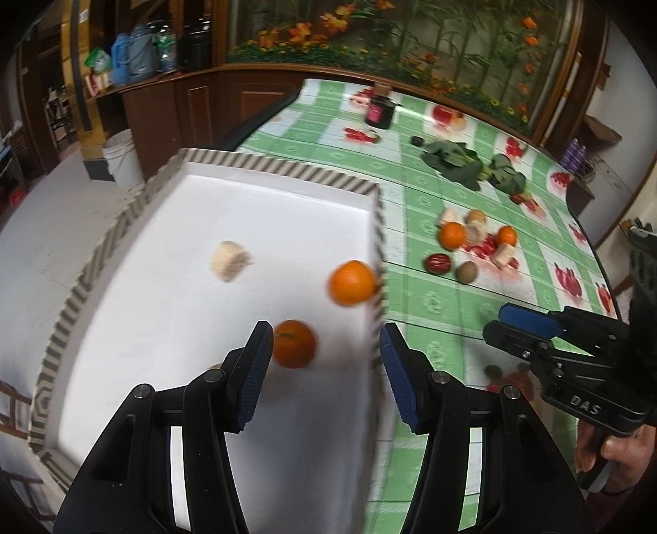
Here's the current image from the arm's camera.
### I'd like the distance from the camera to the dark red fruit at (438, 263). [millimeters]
About 221 mm.

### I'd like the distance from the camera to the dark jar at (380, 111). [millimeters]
About 410 mm.

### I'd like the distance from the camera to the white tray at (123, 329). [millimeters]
About 143 mm.

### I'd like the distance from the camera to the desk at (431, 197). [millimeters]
About 312 mm.

